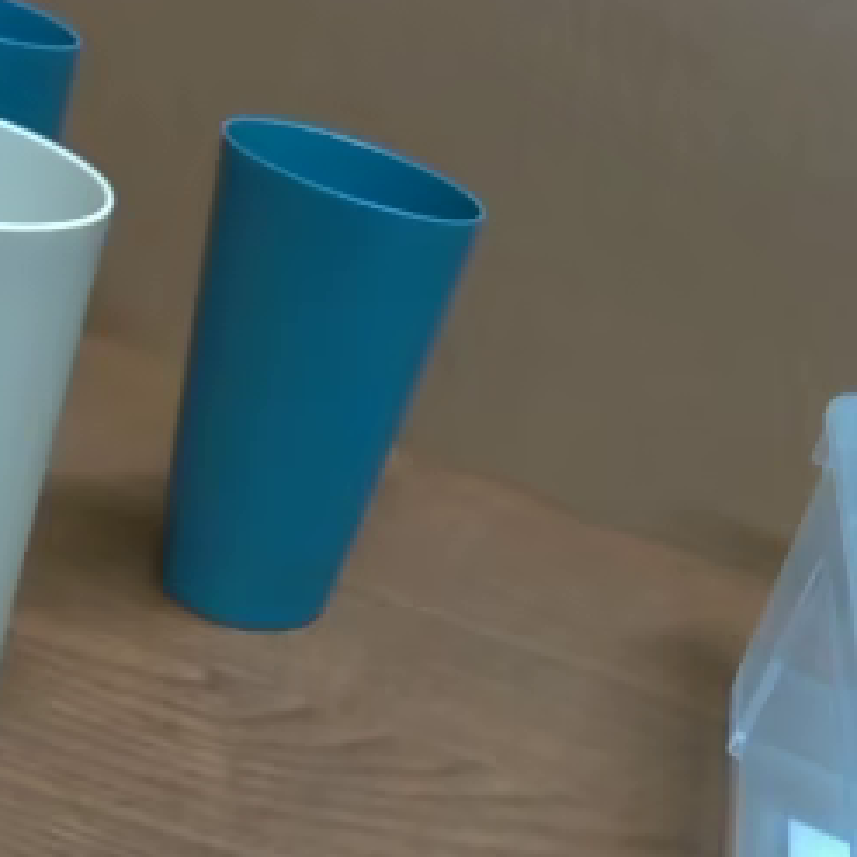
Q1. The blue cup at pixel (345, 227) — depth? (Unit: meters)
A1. 0.337

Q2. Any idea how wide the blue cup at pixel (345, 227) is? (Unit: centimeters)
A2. 7.4

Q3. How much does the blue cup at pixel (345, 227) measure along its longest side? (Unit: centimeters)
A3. 18.0

